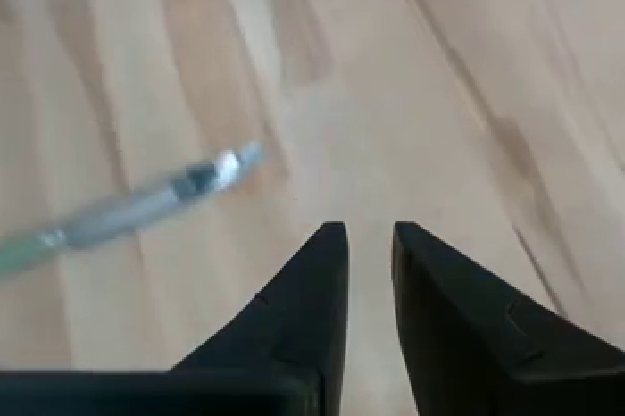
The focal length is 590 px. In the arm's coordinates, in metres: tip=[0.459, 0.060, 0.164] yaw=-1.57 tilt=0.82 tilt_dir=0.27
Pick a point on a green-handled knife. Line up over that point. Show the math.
Green-handled knife: pixel (133, 211)
Going straight down, the gripper lands at: (452, 348)
Gap right in the picture ≈ -0.159 m
Gap up in the picture ≈ 0.071 m
Picture right, in the arm's axes = (cos(yaw), sin(yaw)) = (cos(-1.57), sin(-1.57)) = (0.001, -1.000)
Picture up, in the arm's axes = (-sin(yaw), cos(yaw)) = (1.000, 0.001)
Move = gap right * picture right + gap up * picture up = -0.159 * (0.001, -1.000) + 0.071 * (1.000, 0.001) = (0.071, 0.159) m
Target = tip + move = (0.459, 0.060) + (0.071, 0.159) = (0.530, 0.219) m
Length of the move = sqrt(0.071^2 + 0.159^2) = 0.174 m
Lined up already (within 0.02 m)? 0.174 >= 0.02, so no
